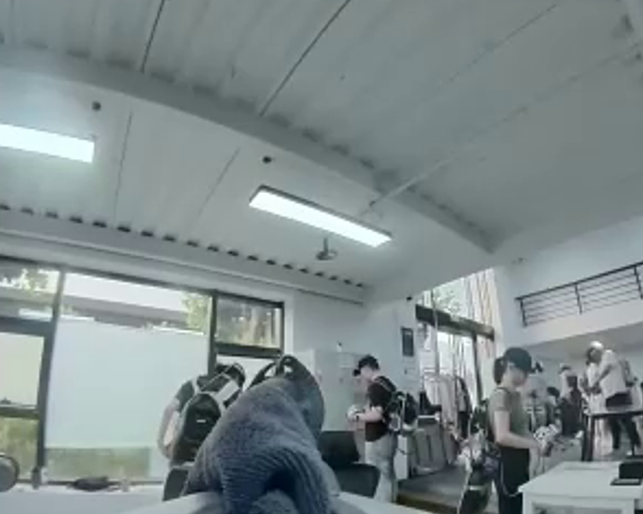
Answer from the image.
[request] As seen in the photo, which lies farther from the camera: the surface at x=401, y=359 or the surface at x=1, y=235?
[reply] the surface at x=401, y=359
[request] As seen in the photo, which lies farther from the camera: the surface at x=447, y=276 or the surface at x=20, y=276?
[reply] the surface at x=447, y=276
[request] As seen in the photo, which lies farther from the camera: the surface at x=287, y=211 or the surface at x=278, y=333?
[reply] the surface at x=278, y=333
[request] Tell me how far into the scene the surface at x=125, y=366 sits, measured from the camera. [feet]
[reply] 9.4 ft
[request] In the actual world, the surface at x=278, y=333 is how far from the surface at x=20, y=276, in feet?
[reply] 9.8 ft
